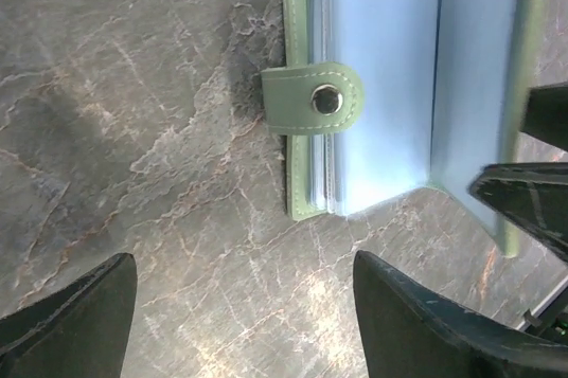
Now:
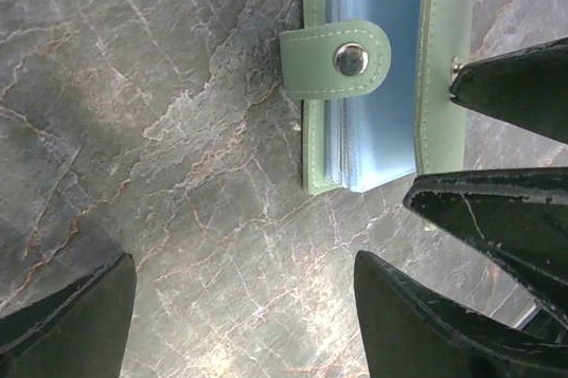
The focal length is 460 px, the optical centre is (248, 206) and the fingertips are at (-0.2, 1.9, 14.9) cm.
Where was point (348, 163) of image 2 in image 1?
[333, 190]
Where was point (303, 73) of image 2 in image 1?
[283, 110]
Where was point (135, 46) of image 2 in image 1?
[122, 86]
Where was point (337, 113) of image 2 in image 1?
[321, 143]
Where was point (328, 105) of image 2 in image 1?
[311, 136]
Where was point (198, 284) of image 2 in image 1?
[185, 308]
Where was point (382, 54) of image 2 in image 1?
[356, 95]
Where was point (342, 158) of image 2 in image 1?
[327, 185]
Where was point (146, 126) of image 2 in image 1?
[133, 160]
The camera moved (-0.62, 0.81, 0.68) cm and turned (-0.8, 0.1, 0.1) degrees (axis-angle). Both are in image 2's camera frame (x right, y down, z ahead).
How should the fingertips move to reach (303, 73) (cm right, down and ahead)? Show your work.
Same point in image 1: (283, 110)
Lens distortion: small
Corrected for the turn = (283, 110) rotated by (0.8, -0.1, -0.1) degrees = (282, 103)
Shift in y = 103 - 73 = 30 px
Pixels from centre = 103 - 206 = -103 px
Depth = (focal length · move down - pixels from centre · move ahead) / shift = (460 · 0.81 - (-103) · 0.68) / 30 = (372.6 - (-70.04)) / 30 = 442.64 / 30 = 14.8 cm
Right of the camera = (x - centre x) · depth / focal length = (303 - 248) · 14.8 / 460 = 1.8 cm
Down from the camera = (y - centre y) · depth / focal length = (73 - 206) · 14.8 / 460 = -4.3 cm
Offset = (right, down, depth) - fingertips = (1.8, -4.3, 14.8) - (-0.2, 1.9, 14.9) = (2.0, -6.2, -0.1) cm
Between the fingers? no
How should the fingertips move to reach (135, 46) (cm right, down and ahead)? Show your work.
Same point in image 1: (122, 86)
Lens distortion: small
Corrected for the turn = (122, 86) rotated by (0.8, -0.1, -0.1) degrees = (120, 79)
Shift in y = 79 - 46 = 33 px
Pixels from centre = 79 - 206 = -127 px
Depth = (focal length · move down - pixels from centre · move ahead) / shift = (460 · 0.81 - (-127) · 0.68) / 33 = (372.6 - (-86.36)) / 33 = 458.96 / 33 = 13.9 cm
Right of the camera = (x - centre x) · depth / focal length = (135 - 248) · 13.9 / 460 = -3.4 cm
Down from the camera = (y - centre y) · depth / focal length = (46 - 206) · 13.9 / 460 = -4.8 cm
Offset = (right, down, depth) - fingertips = (-3.4, -4.8, 13.9) - (-0.2, 1.9, 14.9) = (-3.2, -6.7, -1.0) cm
Between the fingers? no
